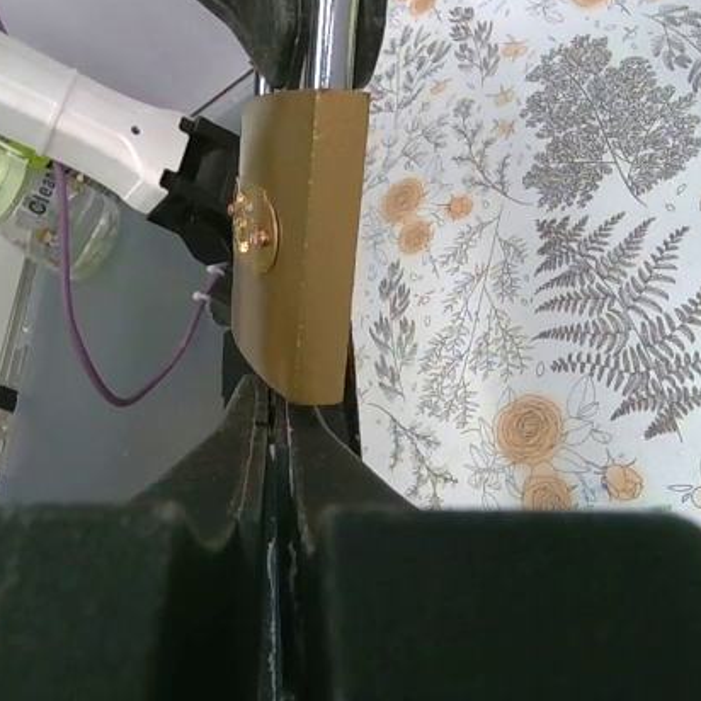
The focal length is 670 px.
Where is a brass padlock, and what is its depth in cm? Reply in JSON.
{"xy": [305, 138], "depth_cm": 10.1}
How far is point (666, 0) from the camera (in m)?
0.44
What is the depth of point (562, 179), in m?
0.43
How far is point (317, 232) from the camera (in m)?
0.10
